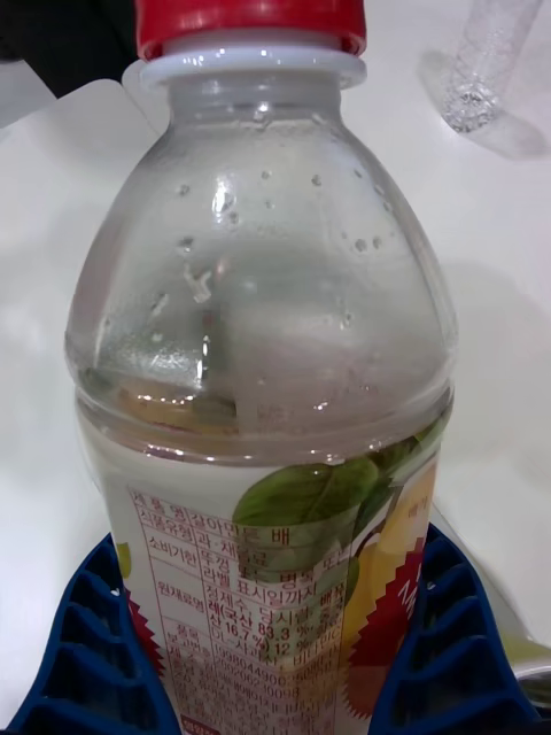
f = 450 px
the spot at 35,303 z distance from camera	0.551 m
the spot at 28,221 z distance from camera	0.592 m
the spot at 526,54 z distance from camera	0.637 m
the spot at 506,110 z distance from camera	0.601 m
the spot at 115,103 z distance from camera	0.646 m
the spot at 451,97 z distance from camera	0.588 m
